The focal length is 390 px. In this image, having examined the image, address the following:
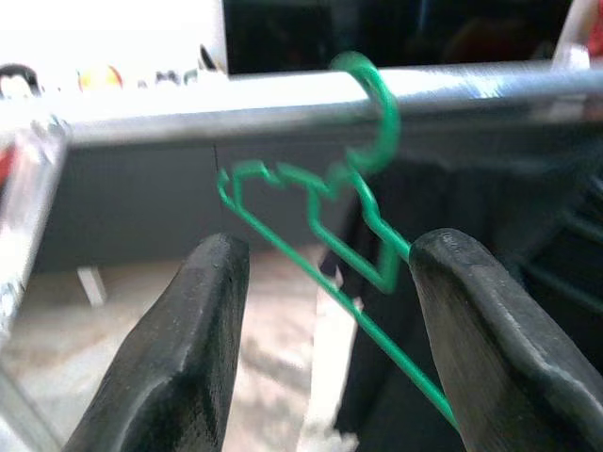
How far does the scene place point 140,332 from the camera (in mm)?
62

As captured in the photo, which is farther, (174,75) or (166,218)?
(174,75)

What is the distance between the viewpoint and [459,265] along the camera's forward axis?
0.251ft

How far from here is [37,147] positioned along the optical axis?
161 millimetres

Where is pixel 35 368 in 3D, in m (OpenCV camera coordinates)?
(-0.662, 0.354, 0.940)

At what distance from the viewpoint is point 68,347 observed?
0.986 meters

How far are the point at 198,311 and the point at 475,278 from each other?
50mm

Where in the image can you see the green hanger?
(325, 212)

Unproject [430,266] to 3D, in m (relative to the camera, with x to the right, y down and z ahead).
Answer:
(0.028, 0.009, 0.086)

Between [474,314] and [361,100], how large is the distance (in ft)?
0.435

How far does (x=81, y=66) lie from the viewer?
1038mm

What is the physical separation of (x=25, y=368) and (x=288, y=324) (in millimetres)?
660

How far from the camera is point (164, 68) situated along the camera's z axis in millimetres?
1078

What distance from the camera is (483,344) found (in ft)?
0.213

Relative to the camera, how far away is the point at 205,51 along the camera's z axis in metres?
1.063

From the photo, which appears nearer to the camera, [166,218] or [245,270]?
[245,270]

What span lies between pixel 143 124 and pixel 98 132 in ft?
0.063

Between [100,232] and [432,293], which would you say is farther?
[100,232]
